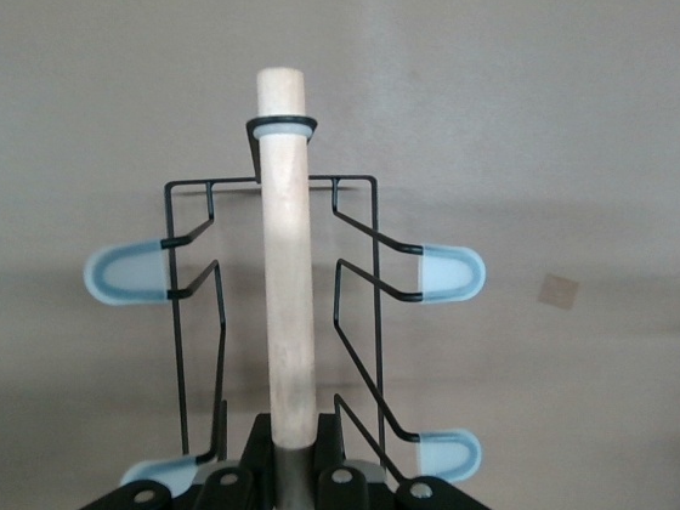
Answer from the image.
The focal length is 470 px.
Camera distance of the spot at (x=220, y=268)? approximately 33.8 cm
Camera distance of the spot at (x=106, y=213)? approximately 32.5 cm
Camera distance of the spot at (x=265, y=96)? approximately 12.2 cm
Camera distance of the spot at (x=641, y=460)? approximately 40.1 cm
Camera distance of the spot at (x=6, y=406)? approximately 32.9 cm
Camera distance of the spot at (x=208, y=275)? approximately 32.9 cm
